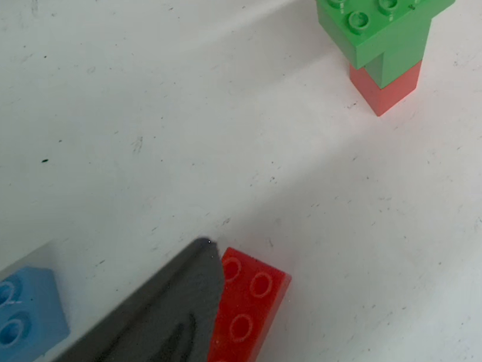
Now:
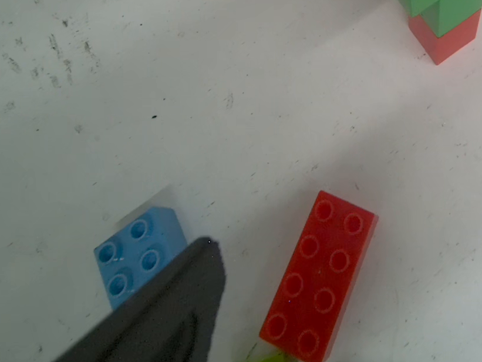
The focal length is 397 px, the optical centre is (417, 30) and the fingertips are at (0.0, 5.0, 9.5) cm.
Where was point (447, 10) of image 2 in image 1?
[390, 62]
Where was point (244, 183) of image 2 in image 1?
[142, 238]
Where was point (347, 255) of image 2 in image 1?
[250, 321]
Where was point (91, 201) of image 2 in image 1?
out of view
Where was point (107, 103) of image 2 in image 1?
out of view
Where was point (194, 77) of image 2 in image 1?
[100, 118]
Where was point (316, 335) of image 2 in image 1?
out of view
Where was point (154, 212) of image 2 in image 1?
[25, 273]
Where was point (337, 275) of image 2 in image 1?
[236, 344]
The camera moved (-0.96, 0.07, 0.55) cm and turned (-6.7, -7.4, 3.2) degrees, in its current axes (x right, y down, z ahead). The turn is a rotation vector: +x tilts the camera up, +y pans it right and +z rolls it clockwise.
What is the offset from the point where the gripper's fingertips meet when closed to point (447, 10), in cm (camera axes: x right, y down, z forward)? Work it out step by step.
Same point in image 1: (390, 62)
Lens distortion: small
Without the rotation = (390, 62) rotated by (6.7, 7.4, -3.2) degrees = (442, 15)
Disparity in x = 442 − 447 = -5 px, too small to triangulate
Estimated depth ≈ 19.8 cm
Right of the camera = (x − centre x) × depth ÷ focal length = (447 − 417) × 19.8 ÷ 397 = 1.5 cm
Down from the camera = (y − centre y) × depth ÷ focal length = (10 − 30) × 19.8 ÷ 397 = -1.0 cm
Offset = (right, down, depth) − fingertips = (1.5, -1.0, 19.8) − (0.0, 5.0, 9.5) = (1.5, -6.0, 10.3) cm
Between the fingers? no
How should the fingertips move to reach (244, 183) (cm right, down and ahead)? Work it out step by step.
Same point in image 1: (142, 238)
Lens distortion: small, but non-square pixels can throw off triangulation
Estimated depth ≈ 22.7 cm
Right of the camera ≈ -9.9 cm
Down from the camera ≈ 8.2 cm
Offset = (right, down, depth) − fingertips = (-9.9, 8.2, 22.7) − (0.0, 5.0, 9.5) = (-9.9, 3.2, 13.2) cm
Between the fingers? no
